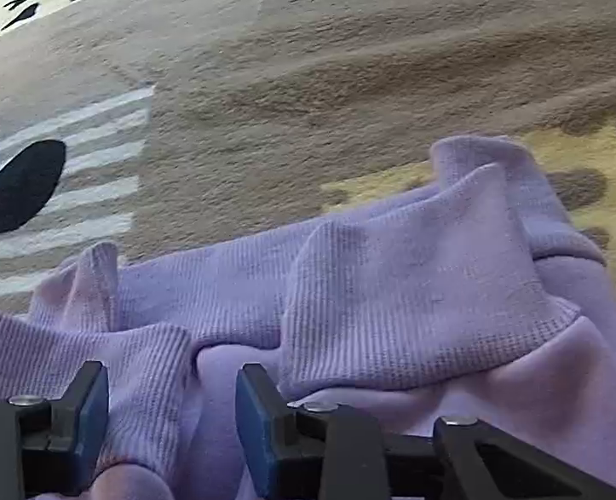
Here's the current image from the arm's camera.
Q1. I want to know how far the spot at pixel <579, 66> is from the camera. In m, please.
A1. That's 0.25 metres.

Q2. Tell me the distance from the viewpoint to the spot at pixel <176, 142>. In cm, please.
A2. Close to 29 centimetres.

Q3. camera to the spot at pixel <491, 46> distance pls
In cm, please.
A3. Estimated at 27 centimetres.

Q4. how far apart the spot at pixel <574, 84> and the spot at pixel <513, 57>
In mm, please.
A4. 32 millimetres

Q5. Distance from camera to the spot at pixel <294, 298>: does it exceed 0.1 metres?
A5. yes

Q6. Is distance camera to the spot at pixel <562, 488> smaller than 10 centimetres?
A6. yes

